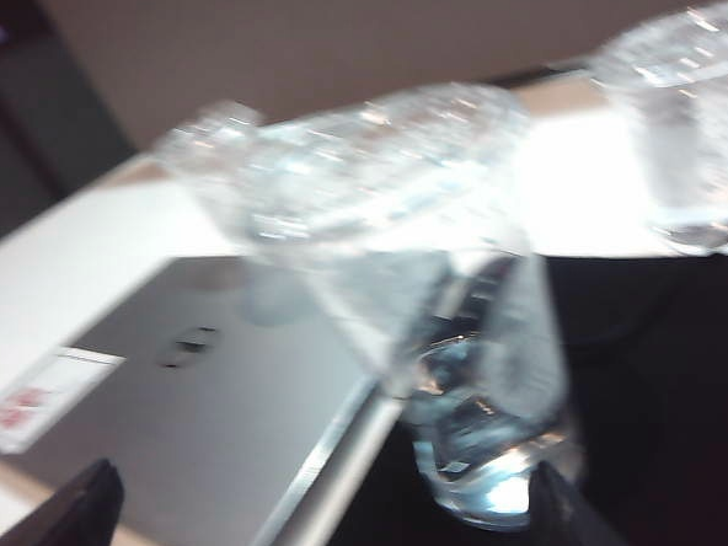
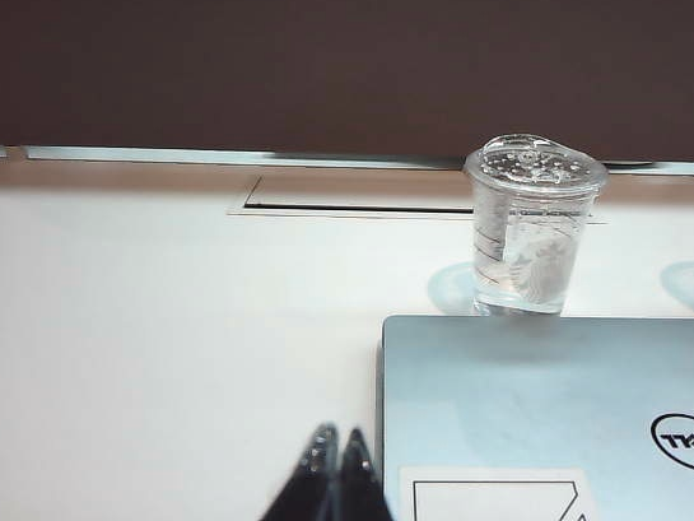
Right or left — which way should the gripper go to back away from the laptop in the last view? left
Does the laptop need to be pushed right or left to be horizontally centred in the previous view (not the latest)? right
